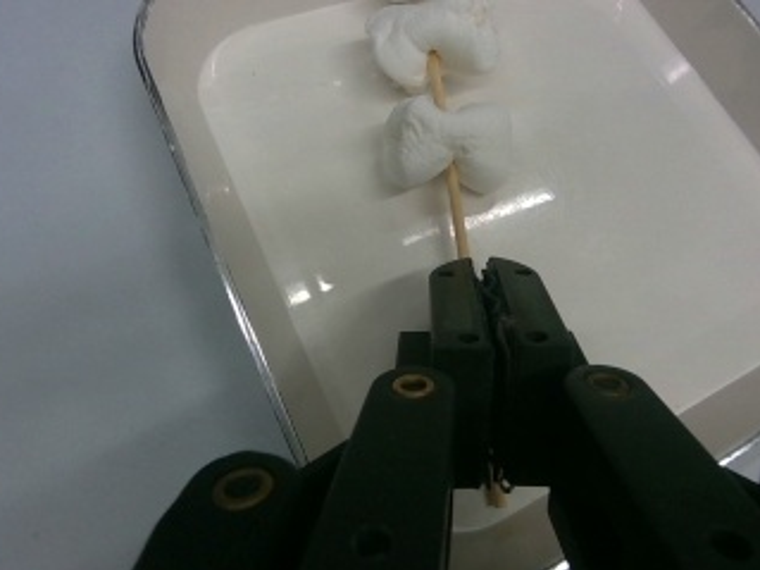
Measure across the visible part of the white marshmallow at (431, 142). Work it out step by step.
Physical span ~ 3.0 cm
Edges: (383, 139), (510, 147)
Span in pixels = sqrt((510 - 383)**2 + (147 - 139)**2) = 127 px
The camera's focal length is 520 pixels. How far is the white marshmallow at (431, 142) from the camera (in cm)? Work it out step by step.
Depth = focal length * physical span / span in pixels = 520 * 3.0 / 127 = 12.3 cm
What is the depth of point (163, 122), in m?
0.104
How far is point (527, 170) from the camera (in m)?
0.133
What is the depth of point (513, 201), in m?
0.129
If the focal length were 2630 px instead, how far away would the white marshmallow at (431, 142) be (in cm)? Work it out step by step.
Depth = focal length * physical span / span in pixels = 2630 * 3.0 / 127 = 62.1 cm
